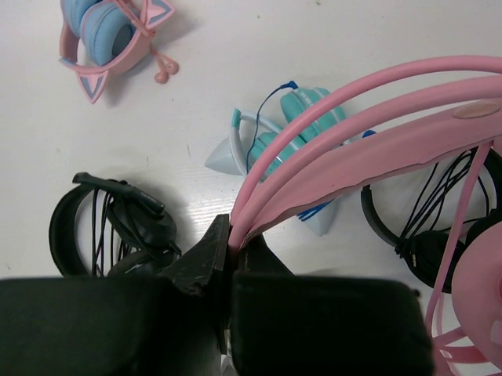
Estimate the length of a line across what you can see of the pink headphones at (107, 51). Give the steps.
Physical span ≈ 13.3 cm
Endpoints: (60, 51), (157, 51)
Apparent span = 157 - 60 = 97 px
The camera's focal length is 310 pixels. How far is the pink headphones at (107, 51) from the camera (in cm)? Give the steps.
Depth = focal length × physical span / apparent span = 310 × 13.3 / 97 = 42.5 cm
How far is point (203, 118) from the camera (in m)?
0.433
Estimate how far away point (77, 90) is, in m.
0.473
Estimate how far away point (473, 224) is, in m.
0.350
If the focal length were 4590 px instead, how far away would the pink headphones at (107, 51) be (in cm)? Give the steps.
Depth = focal length × physical span / apparent span = 4590 × 13.3 / 97 = 629.4 cm
